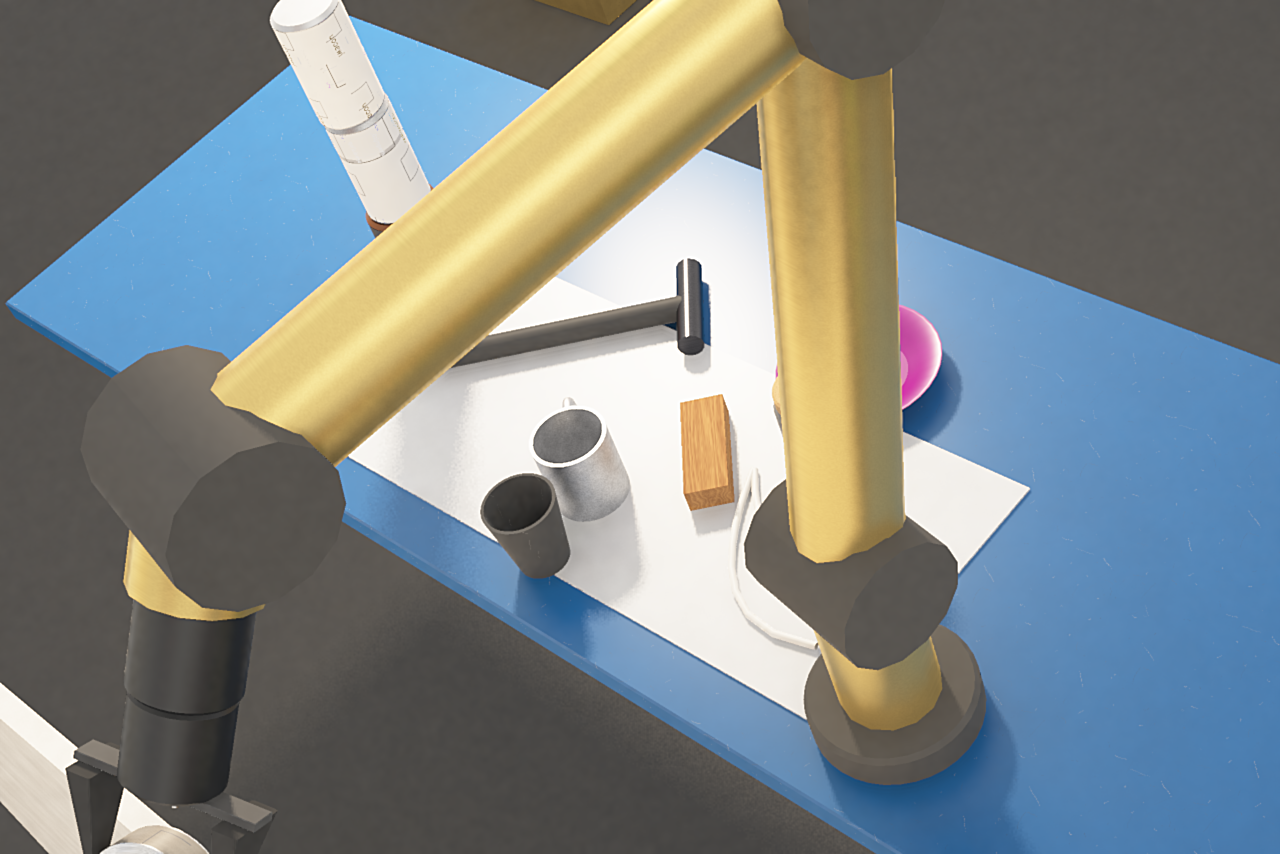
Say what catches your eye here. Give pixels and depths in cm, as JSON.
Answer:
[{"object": "can", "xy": [328, 61], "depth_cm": 184.0}, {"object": "cup", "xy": [527, 523], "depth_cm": 183.5}]

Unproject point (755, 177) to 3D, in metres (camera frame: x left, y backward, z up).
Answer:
(-0.120, -2.112, 0.259)

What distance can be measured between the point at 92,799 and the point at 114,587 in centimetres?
205.6

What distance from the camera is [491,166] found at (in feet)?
3.71

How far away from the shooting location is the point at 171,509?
3.520ft

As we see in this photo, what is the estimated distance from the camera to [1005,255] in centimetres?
314.8

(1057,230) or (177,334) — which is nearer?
(177,334)

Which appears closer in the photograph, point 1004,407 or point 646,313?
point 1004,407

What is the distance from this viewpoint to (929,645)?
1.54 m

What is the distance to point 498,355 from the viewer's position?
2018 mm

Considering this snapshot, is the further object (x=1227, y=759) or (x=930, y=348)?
(x=930, y=348)

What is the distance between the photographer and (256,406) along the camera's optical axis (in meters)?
1.11

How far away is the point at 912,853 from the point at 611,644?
1.126 ft

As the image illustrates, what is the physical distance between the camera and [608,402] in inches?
76.61

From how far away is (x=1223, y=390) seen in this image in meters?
1.75

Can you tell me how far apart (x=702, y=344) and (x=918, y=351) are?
8.37 inches

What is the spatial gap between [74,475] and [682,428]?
1.84m

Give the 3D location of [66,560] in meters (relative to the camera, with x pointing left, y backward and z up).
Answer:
(0.925, -3.280, -0.215)
